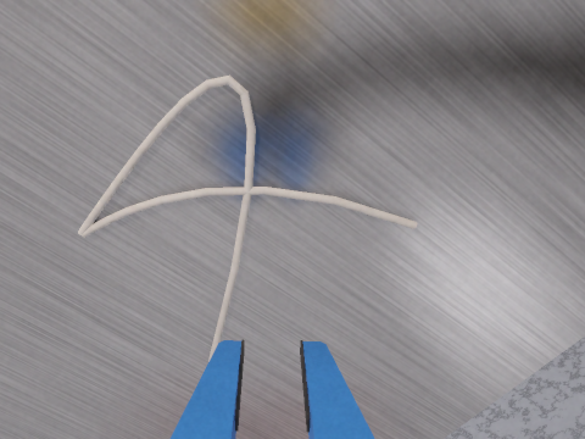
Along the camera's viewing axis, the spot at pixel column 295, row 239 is 18.0 centimetres out.
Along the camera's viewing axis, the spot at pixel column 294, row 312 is 19.6 centimetres out.
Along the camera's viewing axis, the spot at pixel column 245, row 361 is 20.7 centimetres out.
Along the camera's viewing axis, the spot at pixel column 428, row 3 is 14.5 centimetres out.
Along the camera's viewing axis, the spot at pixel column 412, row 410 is 22.6 centimetres out.
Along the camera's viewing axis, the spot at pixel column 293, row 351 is 20.5 centimetres out.
